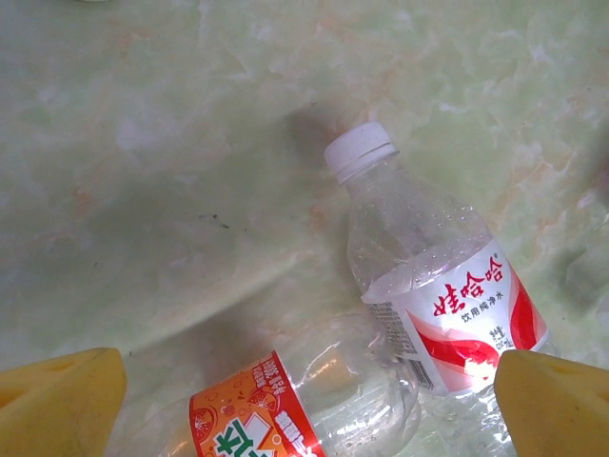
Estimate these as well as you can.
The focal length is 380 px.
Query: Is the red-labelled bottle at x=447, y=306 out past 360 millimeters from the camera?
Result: nope
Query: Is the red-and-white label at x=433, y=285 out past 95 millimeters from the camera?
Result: yep
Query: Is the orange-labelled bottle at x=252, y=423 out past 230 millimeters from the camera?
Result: nope
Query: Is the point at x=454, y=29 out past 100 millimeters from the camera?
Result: yep
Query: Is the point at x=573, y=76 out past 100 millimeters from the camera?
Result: yep
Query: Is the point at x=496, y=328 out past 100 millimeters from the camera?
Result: yep
